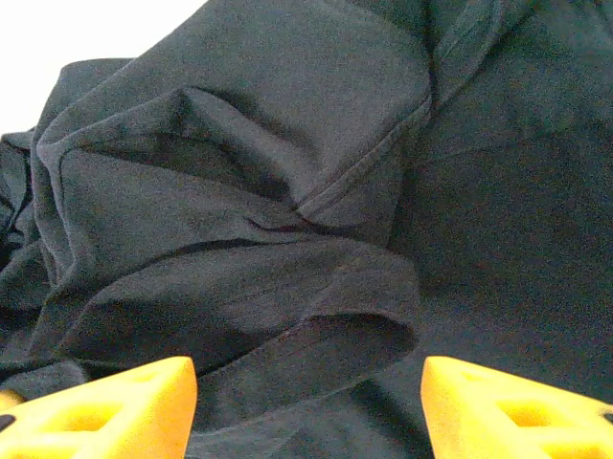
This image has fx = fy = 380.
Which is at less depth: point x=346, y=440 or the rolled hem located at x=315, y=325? The rolled hem located at x=315, y=325.
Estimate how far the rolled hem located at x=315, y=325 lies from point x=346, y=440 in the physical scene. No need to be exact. 84 millimeters.
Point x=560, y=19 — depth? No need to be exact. 132 millimeters.
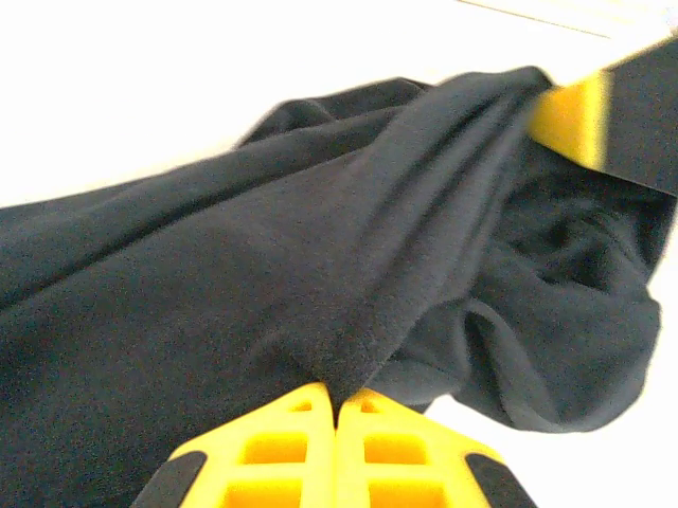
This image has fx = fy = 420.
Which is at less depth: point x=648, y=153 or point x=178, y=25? Point x=648, y=153.
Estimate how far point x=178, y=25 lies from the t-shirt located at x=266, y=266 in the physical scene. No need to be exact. 206 millimeters.
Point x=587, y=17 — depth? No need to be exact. 411 millimeters.
